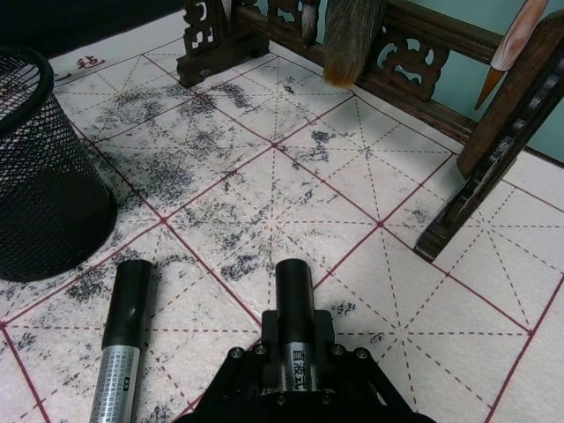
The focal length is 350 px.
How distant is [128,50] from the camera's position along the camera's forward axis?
35.0 centimetres

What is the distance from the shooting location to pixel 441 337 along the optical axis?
183 mm

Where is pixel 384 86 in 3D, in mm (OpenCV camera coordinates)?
(64, -79, 217)

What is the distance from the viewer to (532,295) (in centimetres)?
19.7

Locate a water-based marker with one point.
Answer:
[296, 294]

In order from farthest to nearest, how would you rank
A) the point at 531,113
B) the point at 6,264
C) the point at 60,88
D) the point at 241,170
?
the point at 60,88, the point at 241,170, the point at 6,264, the point at 531,113

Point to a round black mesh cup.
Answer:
(43, 176)

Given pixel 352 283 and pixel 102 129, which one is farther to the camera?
pixel 102 129

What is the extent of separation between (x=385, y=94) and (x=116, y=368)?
0.696 feet

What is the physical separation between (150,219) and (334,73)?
0.149m

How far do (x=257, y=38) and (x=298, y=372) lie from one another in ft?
0.987

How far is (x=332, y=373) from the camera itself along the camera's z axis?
0.141 metres

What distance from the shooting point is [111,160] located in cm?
25.6

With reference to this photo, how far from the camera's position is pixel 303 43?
246 millimetres

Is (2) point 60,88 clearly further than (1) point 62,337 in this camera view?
Yes

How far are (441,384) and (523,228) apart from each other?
0.402 feet

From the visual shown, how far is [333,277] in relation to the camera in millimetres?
202

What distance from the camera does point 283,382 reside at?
150mm

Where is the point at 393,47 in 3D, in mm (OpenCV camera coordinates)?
(68, -102, 212)
